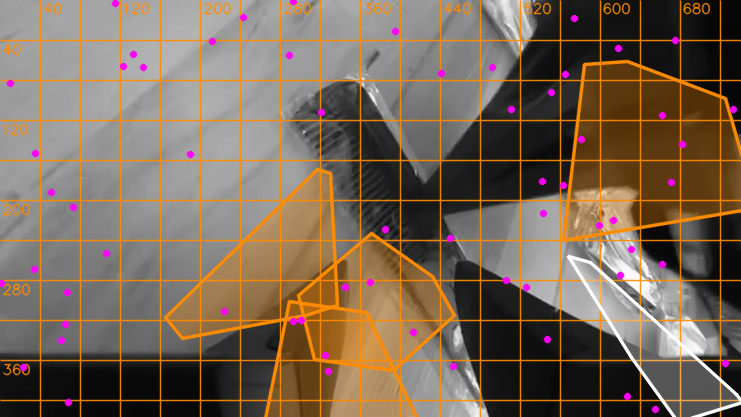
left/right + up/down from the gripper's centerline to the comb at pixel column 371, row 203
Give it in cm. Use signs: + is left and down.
(1.1, -1.6)
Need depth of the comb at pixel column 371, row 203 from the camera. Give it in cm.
12.4
